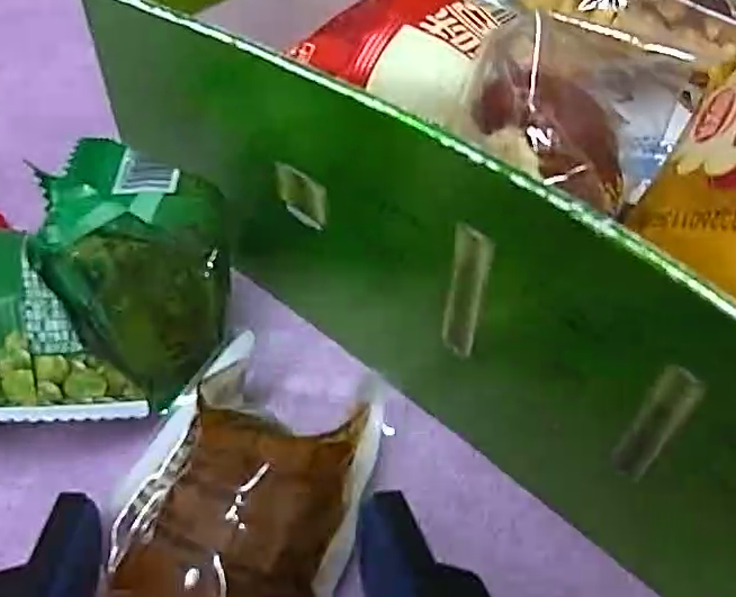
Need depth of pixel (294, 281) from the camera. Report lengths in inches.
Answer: around 6.0 inches
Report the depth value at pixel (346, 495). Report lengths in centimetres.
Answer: around 12.2 centimetres
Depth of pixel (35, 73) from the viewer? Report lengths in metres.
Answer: around 0.238 metres
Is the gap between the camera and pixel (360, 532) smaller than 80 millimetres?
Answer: no
